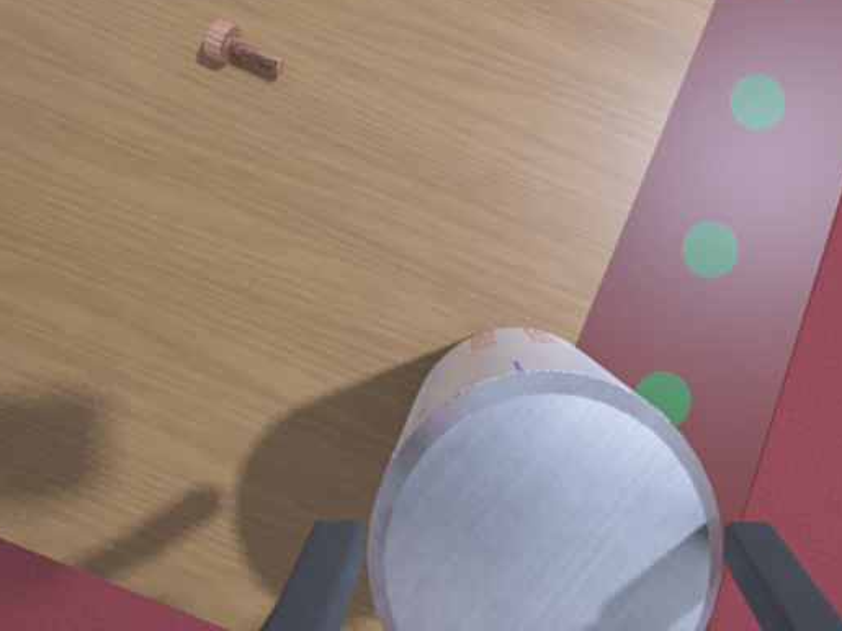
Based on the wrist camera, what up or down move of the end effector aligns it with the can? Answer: Go 0.3in up.
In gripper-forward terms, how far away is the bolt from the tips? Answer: 4.7in from the fingertips.
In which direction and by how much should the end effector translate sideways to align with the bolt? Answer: It comes to 4.0in left.
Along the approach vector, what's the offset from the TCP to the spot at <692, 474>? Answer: The spot at <692, 474> is 0.2in ahead.
